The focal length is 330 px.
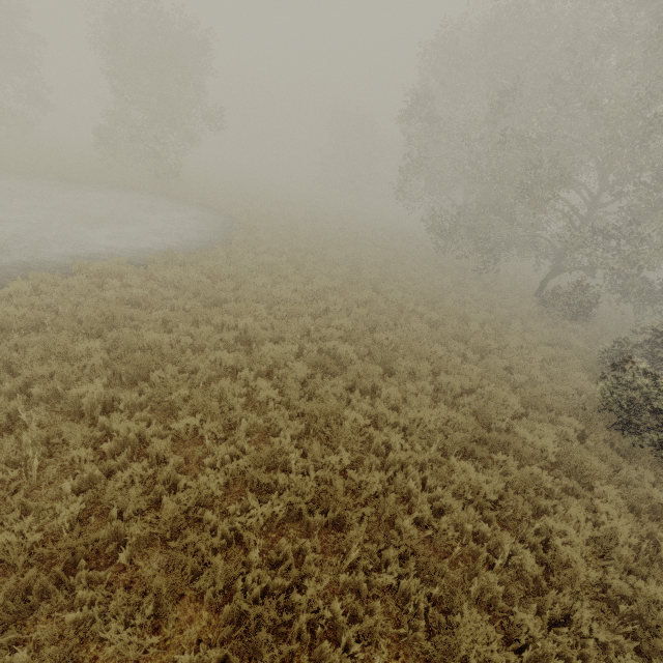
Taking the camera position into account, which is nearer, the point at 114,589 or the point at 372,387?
the point at 114,589

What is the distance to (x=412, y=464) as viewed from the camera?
255 inches

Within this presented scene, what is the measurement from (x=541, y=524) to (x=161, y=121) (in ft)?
94.5

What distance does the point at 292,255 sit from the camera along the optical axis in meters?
16.7

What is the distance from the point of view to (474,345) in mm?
11945

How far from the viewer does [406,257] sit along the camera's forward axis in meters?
22.0

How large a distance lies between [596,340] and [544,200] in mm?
7532

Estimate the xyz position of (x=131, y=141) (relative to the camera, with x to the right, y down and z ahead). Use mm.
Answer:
(-14815, -14049, 24500)

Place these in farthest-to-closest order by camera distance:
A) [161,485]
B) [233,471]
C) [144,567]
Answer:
[233,471] > [161,485] > [144,567]

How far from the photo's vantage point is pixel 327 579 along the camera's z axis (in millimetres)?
4066

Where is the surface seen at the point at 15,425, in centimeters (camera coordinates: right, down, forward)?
(-516, 153, 540)

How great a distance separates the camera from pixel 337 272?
15766 mm

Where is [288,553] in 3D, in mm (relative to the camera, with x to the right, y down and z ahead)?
(-581, 3003, 4480)

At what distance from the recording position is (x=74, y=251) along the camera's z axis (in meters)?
12.2

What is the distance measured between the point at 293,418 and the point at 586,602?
541 centimetres

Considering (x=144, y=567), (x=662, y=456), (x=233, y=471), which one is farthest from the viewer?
(x=662, y=456)

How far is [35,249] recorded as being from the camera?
11.6 meters

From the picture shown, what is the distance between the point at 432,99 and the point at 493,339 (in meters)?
17.5

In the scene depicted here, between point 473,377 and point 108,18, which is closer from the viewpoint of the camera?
point 473,377

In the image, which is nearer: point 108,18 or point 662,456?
point 662,456

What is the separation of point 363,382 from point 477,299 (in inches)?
522
